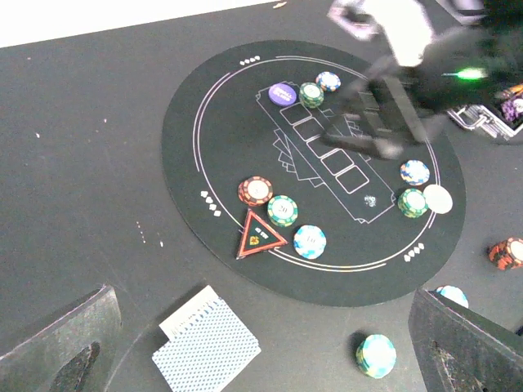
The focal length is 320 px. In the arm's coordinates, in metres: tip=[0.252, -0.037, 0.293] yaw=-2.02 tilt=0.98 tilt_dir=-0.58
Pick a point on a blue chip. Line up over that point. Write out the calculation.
Blue chip: pixel (309, 240)
Where the gripper would land: (219, 357)
Offset right in the image ≈ 0.107 m
Offset up in the image ≈ 0.139 m
Image right, in the arm's axes = (cos(yaw), sin(yaw)) = (cos(-2.02), sin(-2.02)) = (-0.434, -0.901)
Image up, in the arm's axes = (-sin(yaw), cos(yaw)) = (0.901, -0.434)
Move = offset right × image right + offset up × image up = 0.107 × (-0.434, -0.901) + 0.139 × (0.901, -0.434) = (0.079, -0.157) m
Goal = tip + move = (0.252, -0.037) + (0.079, -0.157) = (0.331, -0.194) m
Distance to move = √(0.079² + (-0.157)²) = 0.176 m
Lined up already (within 0.02 m)? 0.176 ≥ 0.02, so no
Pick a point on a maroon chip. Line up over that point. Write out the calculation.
Maroon chip: pixel (255, 190)
Where the gripper would land: (219, 357)
Offset right in the image ≈ 0.035 m
Offset up in the image ≈ 0.202 m
Image right, in the arm's axes = (cos(yaw), sin(yaw)) = (cos(-2.02), sin(-2.02)) = (-0.434, -0.901)
Image up, in the arm's axes = (-sin(yaw), cos(yaw)) = (0.901, -0.434)
Move = offset right × image right + offset up × image up = 0.035 × (-0.434, -0.901) + 0.202 × (0.901, -0.434) = (0.167, -0.119) m
Goal = tip + move = (0.252, -0.037) + (0.167, -0.119) = (0.419, -0.156) m
Distance to move = √(0.167² + (-0.119)²) = 0.205 m
Lined up already (within 0.02 m)? 0.205 ≥ 0.02, so no
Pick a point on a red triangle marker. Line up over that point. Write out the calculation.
Red triangle marker: pixel (259, 233)
Where the gripper would land: (219, 357)
Offset right in the image ≈ 0.042 m
Offset up in the image ≈ 0.143 m
Image right, in the arm's axes = (cos(yaw), sin(yaw)) = (cos(-2.02), sin(-2.02)) = (-0.434, -0.901)
Image up, in the arm's axes = (-sin(yaw), cos(yaw)) = (0.901, -0.434)
Move = offset right × image right + offset up × image up = 0.042 × (-0.434, -0.901) + 0.143 × (0.901, -0.434) = (0.111, -0.100) m
Goal = tip + move = (0.252, -0.037) + (0.111, -0.100) = (0.363, -0.137) m
Distance to move = √(0.111² + (-0.100)²) = 0.149 m
Lined up already (within 0.02 m)? 0.149 ≥ 0.02, so no
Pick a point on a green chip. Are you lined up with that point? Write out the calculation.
Green chip: pixel (284, 209)
Where the gripper would land: (219, 357)
Offset right in the image ≈ 0.074 m
Offset up in the image ≈ 0.179 m
Image right, in the arm's axes = (cos(yaw), sin(yaw)) = (cos(-2.02), sin(-2.02)) = (-0.434, -0.901)
Image up, in the arm's axes = (-sin(yaw), cos(yaw)) = (0.901, -0.434)
Move = offset right × image right + offset up × image up = 0.074 × (-0.434, -0.901) + 0.179 × (0.901, -0.434) = (0.129, -0.144) m
Goal = tip + move = (0.252, -0.037) + (0.129, -0.144) = (0.381, -0.181) m
Distance to move = √(0.129² + (-0.144)²) = 0.193 m
Lined up (within 0.02 m)? 0.193 ≥ 0.02, so no
